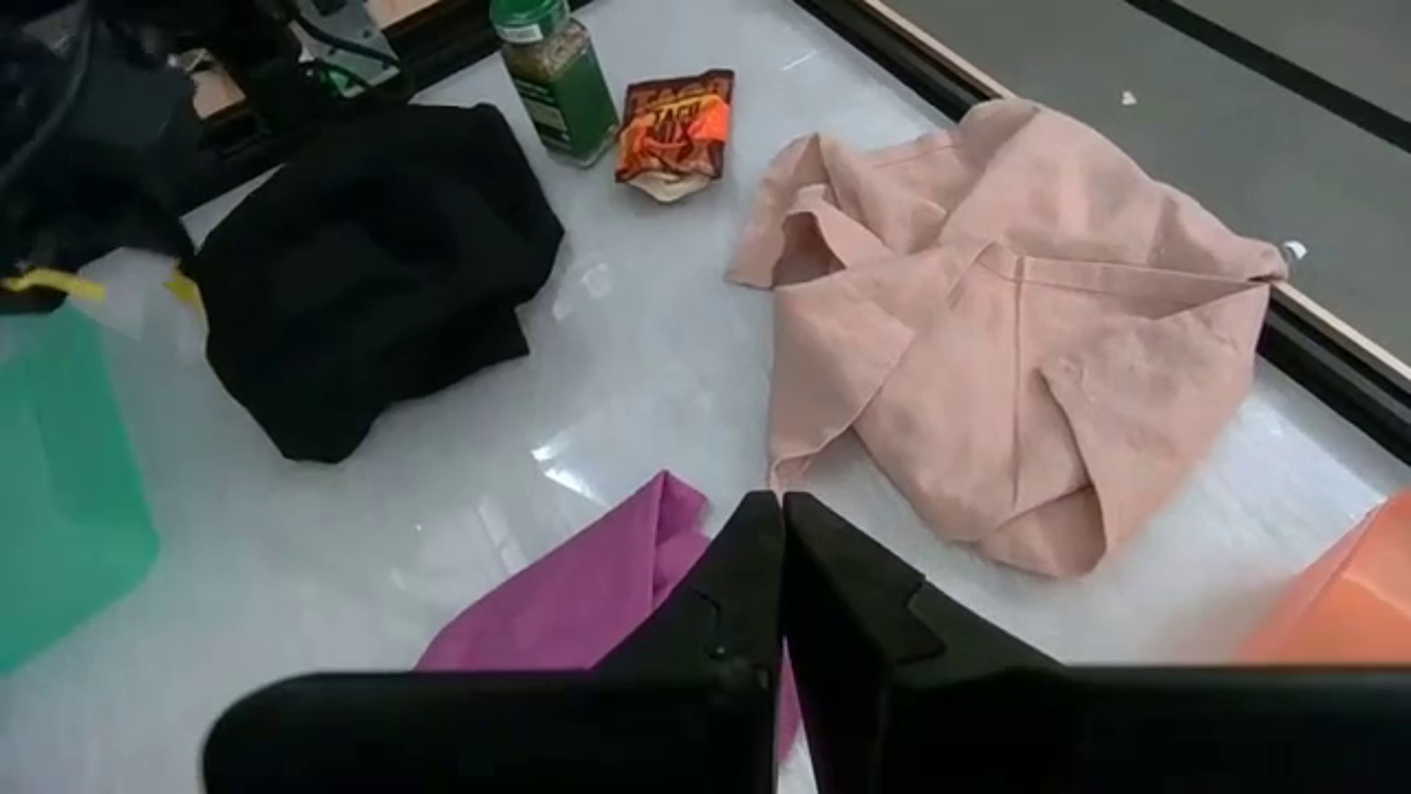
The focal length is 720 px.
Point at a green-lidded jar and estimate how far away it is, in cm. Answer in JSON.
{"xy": [552, 58], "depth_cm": 41.7}
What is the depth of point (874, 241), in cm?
36.4
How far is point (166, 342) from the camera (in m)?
0.473
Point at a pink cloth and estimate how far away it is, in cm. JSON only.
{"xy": [1021, 298], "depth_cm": 36.9}
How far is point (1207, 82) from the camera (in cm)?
154.9
